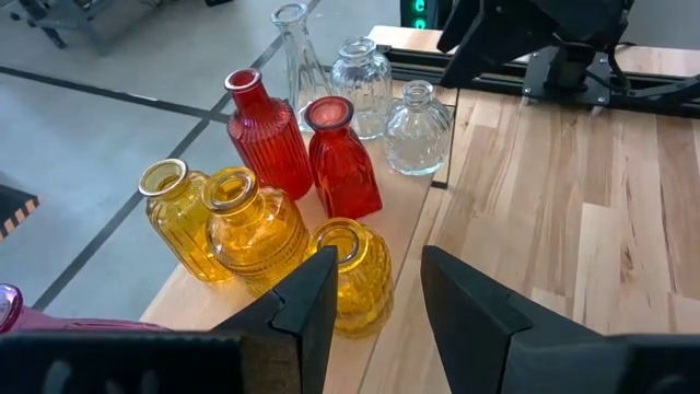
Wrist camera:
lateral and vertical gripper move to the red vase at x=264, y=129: 8.3 centimetres left and 1.1 centimetres up.
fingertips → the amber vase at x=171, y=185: 19.1 centimetres.
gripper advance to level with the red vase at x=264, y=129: 19.4 centimetres.
